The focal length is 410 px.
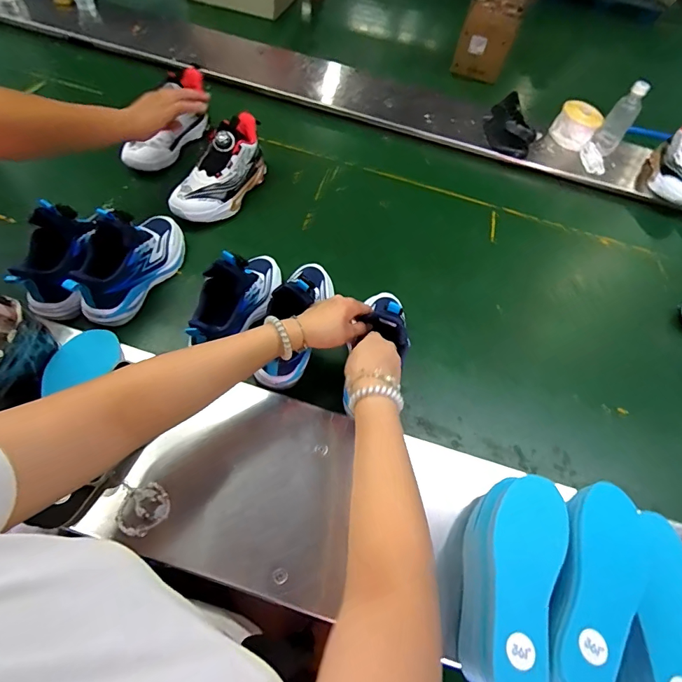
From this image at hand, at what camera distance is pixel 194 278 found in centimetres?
69.2

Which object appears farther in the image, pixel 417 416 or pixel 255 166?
pixel 255 166

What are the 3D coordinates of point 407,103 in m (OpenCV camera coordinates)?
(0.173, -0.613, 1.056)

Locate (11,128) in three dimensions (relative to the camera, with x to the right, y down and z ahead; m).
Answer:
(-0.418, -0.269, 0.517)

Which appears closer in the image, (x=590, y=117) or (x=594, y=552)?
(x=594, y=552)

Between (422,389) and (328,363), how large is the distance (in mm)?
158

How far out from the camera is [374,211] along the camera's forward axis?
2.933 ft

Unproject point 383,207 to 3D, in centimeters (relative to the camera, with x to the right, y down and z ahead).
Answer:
(9.3, -29.4, 90.1)

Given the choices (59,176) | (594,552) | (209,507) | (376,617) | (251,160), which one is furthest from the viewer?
(59,176)

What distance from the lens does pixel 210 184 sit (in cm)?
75.7

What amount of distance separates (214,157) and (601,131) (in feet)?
3.058

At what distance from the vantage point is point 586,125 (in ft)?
3.332

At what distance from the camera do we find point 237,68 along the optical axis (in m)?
1.130

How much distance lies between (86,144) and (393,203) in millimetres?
582

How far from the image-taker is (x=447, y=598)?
49.2cm

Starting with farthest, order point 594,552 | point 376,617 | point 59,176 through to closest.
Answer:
point 59,176 → point 594,552 → point 376,617

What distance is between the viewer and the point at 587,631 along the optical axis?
1.268 ft

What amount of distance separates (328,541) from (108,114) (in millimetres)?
700

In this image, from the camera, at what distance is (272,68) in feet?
3.772

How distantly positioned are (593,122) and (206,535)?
48.14 inches

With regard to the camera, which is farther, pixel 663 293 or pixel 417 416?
pixel 663 293

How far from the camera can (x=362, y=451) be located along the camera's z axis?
42.3cm

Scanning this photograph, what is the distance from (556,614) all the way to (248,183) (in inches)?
32.45
